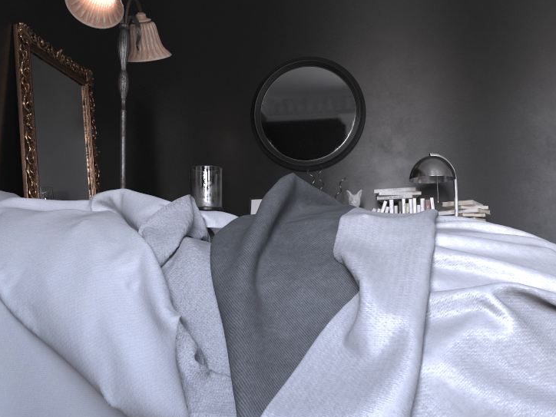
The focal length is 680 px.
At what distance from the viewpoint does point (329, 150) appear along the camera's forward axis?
5.38 metres

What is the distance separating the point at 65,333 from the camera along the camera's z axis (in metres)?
1.41

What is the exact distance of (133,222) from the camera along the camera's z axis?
177 cm

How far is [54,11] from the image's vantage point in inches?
189

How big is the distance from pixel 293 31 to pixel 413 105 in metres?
1.15

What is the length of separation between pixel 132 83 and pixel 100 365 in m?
4.73

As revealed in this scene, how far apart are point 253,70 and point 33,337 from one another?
432 centimetres

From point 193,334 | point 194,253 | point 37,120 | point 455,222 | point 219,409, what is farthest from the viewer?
point 37,120

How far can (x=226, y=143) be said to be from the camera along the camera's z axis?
5569 mm

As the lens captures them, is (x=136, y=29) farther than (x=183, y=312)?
Yes

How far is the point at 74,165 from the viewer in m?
4.76

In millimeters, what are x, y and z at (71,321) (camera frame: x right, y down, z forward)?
(-424, 233, 1409)

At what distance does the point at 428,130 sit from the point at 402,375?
4.39m

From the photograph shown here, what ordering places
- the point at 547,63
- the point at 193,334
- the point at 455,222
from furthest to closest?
the point at 547,63, the point at 455,222, the point at 193,334

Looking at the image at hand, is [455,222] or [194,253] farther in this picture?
[455,222]

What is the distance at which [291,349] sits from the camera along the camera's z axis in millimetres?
1223

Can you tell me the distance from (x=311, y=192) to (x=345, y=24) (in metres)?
4.01

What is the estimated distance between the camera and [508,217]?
5.10 m

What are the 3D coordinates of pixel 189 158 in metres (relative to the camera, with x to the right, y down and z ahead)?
(-0.72, -0.40, 5.61)

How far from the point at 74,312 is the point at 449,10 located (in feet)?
15.4

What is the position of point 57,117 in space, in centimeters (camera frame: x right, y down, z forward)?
(-146, -60, 462)

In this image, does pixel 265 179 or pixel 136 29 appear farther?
pixel 265 179

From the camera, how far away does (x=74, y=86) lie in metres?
4.95
